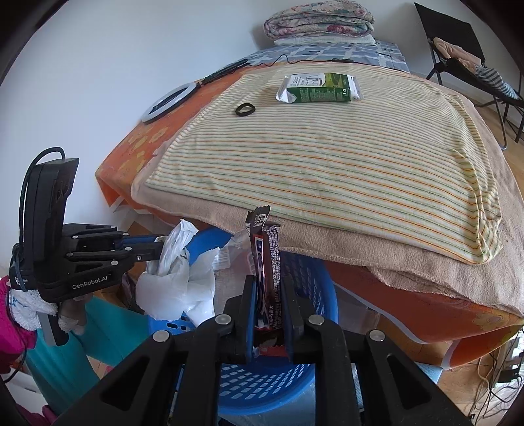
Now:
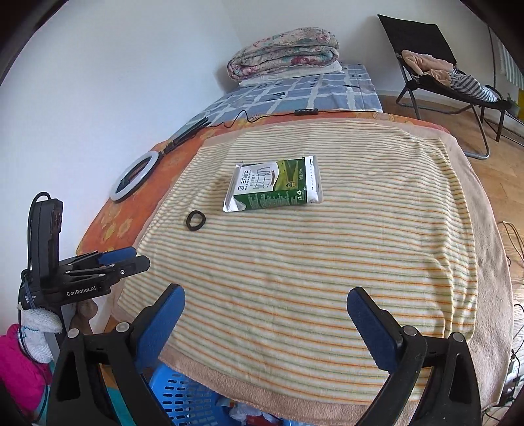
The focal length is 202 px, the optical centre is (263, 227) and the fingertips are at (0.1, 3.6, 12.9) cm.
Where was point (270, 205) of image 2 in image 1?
[318, 98]
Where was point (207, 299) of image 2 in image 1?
[257, 154]
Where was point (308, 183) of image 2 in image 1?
[351, 87]
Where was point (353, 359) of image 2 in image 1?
[407, 201]
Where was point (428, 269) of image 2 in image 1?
[453, 156]
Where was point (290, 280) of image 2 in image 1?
[340, 138]
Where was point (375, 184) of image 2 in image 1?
[404, 102]
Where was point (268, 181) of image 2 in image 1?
[317, 83]
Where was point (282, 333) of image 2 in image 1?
[336, 174]
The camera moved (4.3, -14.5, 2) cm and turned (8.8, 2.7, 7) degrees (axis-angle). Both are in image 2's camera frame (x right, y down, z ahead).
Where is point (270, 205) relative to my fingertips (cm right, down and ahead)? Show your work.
In image 1: (318, 98)
Lens distortion: too large to triangulate
Estimated depth ≈ 28.6 cm
Right of the camera = (x - centre x) × depth / focal length = (270 - 263) × 28.6 / 202 = 1.0 cm
Down from the camera = (y - centre y) × depth / focal length = (205 - 227) × 28.6 / 202 = -3.1 cm
Offset = (right, down, depth) - fingertips = (1.0, -3.1, 28.6) - (0.1, 3.6, 12.9) = (0.9, -6.7, 15.7) cm
Between the fingers? no
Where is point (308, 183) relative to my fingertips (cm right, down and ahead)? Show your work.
In image 1: (351, 87)
Lens distortion: too large to triangulate
Estimated depth ≈ 27.1 cm
Right of the camera ≈ 6.3 cm
Down from the camera ≈ -6.1 cm
Offset = (right, down, depth) - fingertips = (6.3, -6.1, 27.1) - (0.1, 3.6, 12.9) = (6.2, -9.7, 14.2) cm
Between the fingers? no
